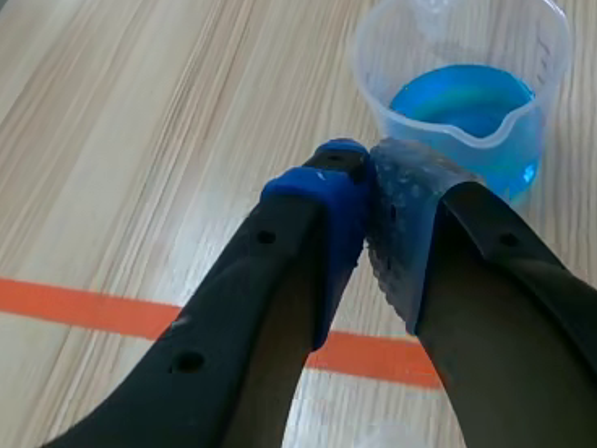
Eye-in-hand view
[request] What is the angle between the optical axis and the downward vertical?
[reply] 34°.
